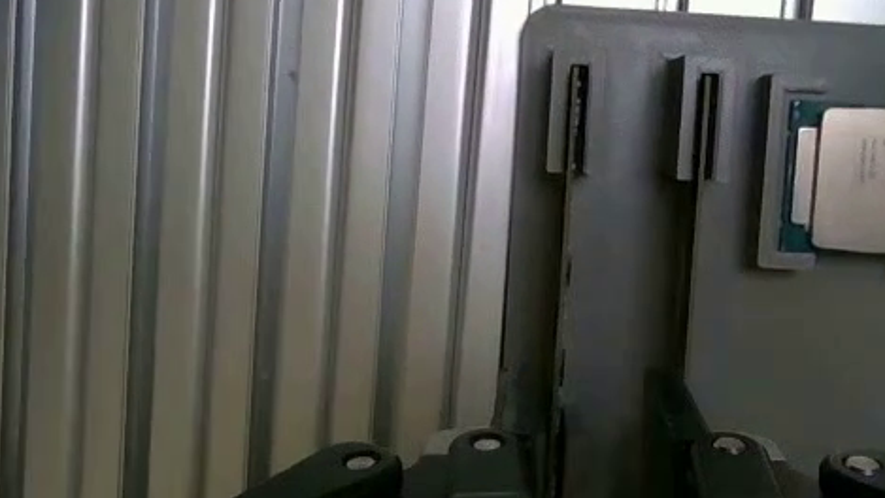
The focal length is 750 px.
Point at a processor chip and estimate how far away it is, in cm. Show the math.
Position in the image: (882, 157)
Opposite edges: (876, 251), (884, 109)
Size in the image = sqrt((884 - 876)^2 + (251 - 109)^2) = 142 px
Actual size ≈ 4.1 cm
Distance from the camera = focal length * actual size / size in the image = 750 * 4.1 / 142 = 21.7 cm
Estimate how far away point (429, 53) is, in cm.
23.5
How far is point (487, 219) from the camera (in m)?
0.236
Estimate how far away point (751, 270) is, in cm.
23.0
